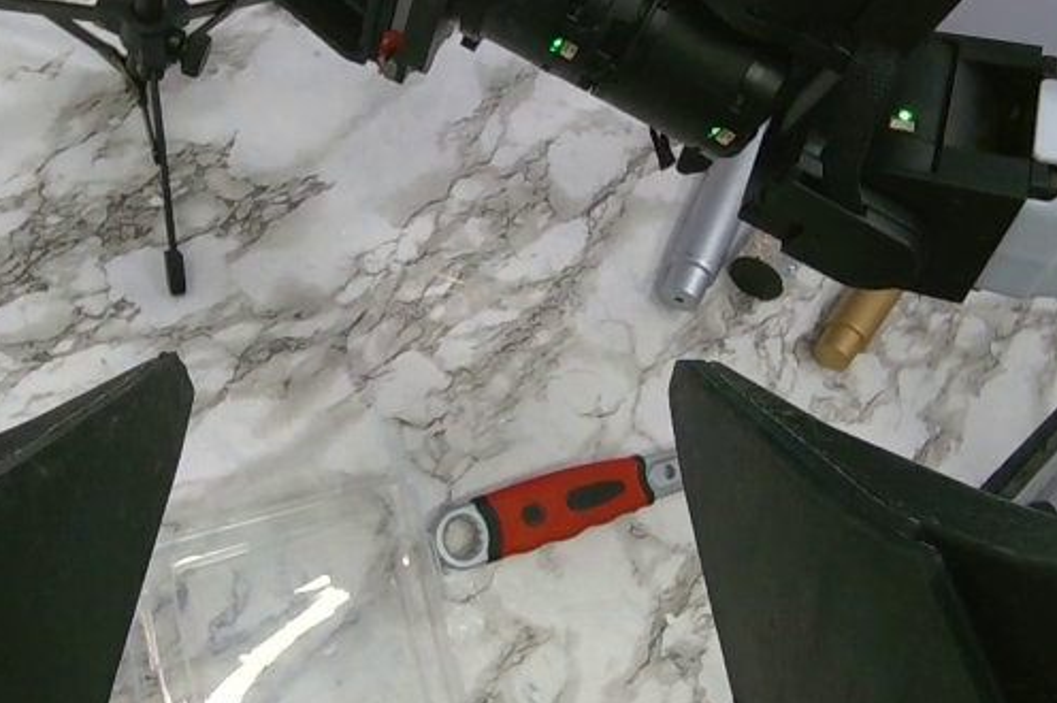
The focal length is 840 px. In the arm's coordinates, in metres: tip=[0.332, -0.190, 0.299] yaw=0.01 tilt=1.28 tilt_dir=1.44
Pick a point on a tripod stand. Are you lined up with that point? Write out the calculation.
Tripod stand: pixel (150, 18)
Going straight down, the gripper lands at: (216, 520)
Gap right in the image ≈ -0.060 m
Gap up in the image ≈ 0.192 m
Image right, in the arm's axes = (cos(yaw), sin(yaw)) = (cos(0.01), sin(0.01)) = (1.000, 0.010)
Image up, in the arm's axes = (-sin(yaw), cos(yaw)) = (-0.010, 1.000)
Move = gap right · image right + gap up · image up = -0.060 · (1.000, 0.010) + 0.192 · (-0.010, 1.000) = (-0.062, 0.191) m
New position = tip + move = (0.332, -0.190) + (-0.062, 0.191) = (0.270, 0.001) m
Length of the move = √((-0.062)² + 0.191²) = 0.201 m
Lined up (within 0.02 m)? 0.201 ≥ 0.02, so no
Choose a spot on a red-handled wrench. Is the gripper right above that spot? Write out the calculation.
Red-handled wrench: pixel (529, 514)
Going straight down, the gripper lands at: (216, 520)
Gap right in the image ≈ 0.156 m
Gap up in the image ≈ 0.006 m
Image right, in the arm's axes = (cos(yaw), sin(yaw)) = (cos(0.01), sin(0.01)) = (1.000, 0.010)
Image up, in the arm's axes = (-sin(yaw), cos(yaw)) = (-0.010, 1.000)
Move = gap right · image right + gap up · image up = 0.156 · (1.000, 0.010) + 0.006 · (-0.010, 1.000) = (0.156, 0.008) m
New position = tip + move = (0.332, -0.190) + (0.156, 0.008) = (0.488, -0.182) m
Length of the move = √(0.156² + 0.008²) = 0.156 m
Lined up (within 0.02 m)? 0.156 ≥ 0.02, so no
